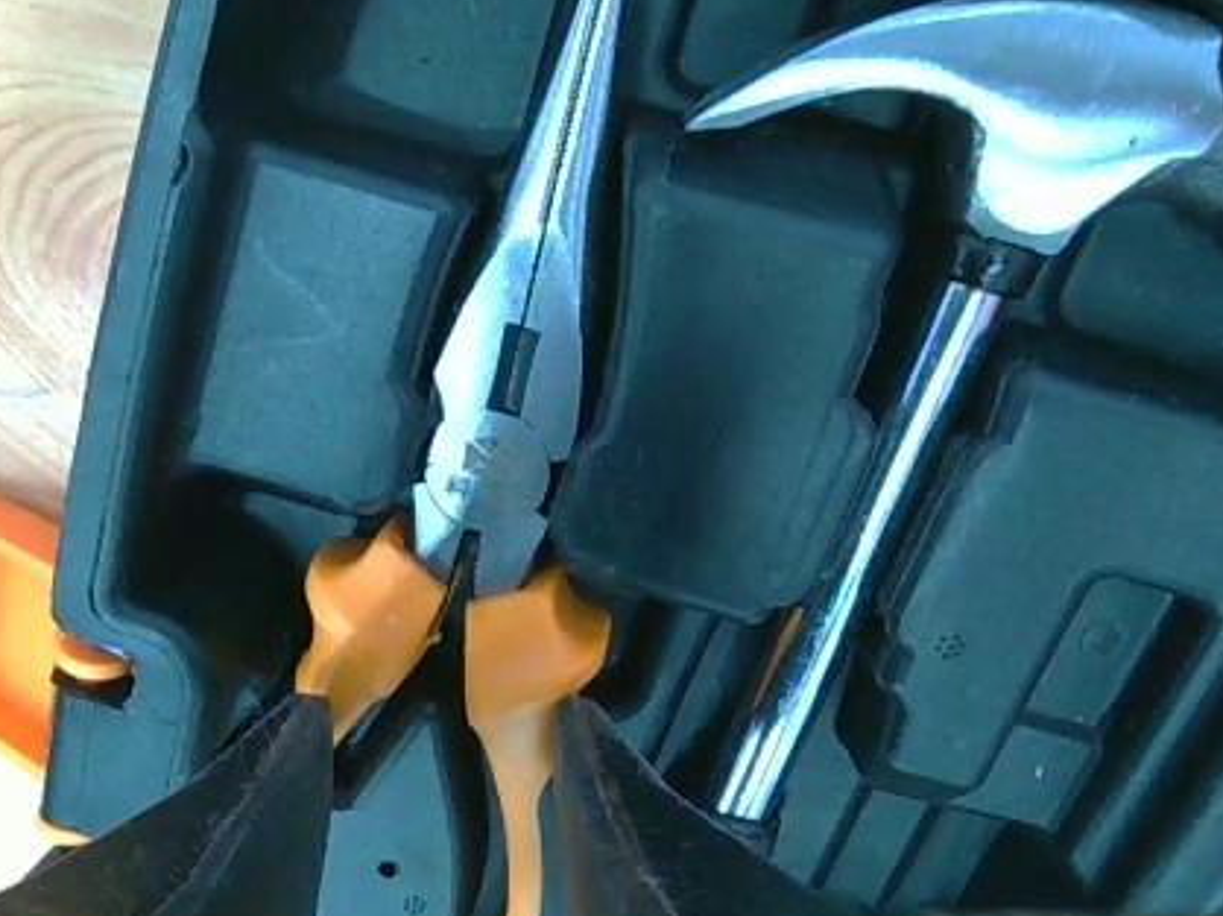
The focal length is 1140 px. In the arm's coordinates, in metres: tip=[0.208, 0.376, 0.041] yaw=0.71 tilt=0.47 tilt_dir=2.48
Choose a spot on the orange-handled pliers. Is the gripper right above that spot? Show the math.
Orange-handled pliers: at (513, 381)
Going straight down, the gripper lands at: (446, 703)
Gap right in the image ≈ 0.009 m
Gap up in the image ≈ 0.047 m
Image right, in the arm's axes = (cos(yaw), sin(yaw)) = (cos(0.71), sin(0.71)) = (0.758, 0.652)
Image up, in the arm's axes = (-sin(yaw), cos(yaw)) = (-0.652, 0.758)
Move = gap right × image right + gap up × image up = 0.009 × (0.758, 0.652) + 0.047 × (-0.652, 0.758) = (-0.024, 0.041) m
New position = tip + move = (0.208, 0.376) + (-0.024, 0.041) = (0.184, 0.417) m
Length of the move = √((-0.024)² + 0.041²) = 0.048 m
Lined up (within 0.02 m)? 0.048 ≥ 0.02, so no
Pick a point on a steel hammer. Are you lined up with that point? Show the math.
Steel hammer: at (1025, 118)
Going straight down, the gripper lands at: (446, 703)
Gap right in the image ≈ 0.060 m
Gap up in the image ≈ 0.075 m
Image right, in the arm's axes = (cos(yaw), sin(yaw)) = (cos(0.71), sin(0.71)) = (0.758, 0.652)
Image up, in the arm's axes = (-sin(yaw), cos(yaw)) = (-0.652, 0.758)
Move = gap right × image right + gap up × image up = 0.060 × (0.758, 0.652) + 0.075 × (-0.652, 0.758) = (-0.003, 0.096) m
New position = tip + move = (0.208, 0.376) + (-0.003, 0.096) = (0.205, 0.472) m
Length of the move = √((-0.003)² + 0.096²) = 0.096 m
Lined up (within 0.02 m)? 0.096 ≥ 0.02, so no
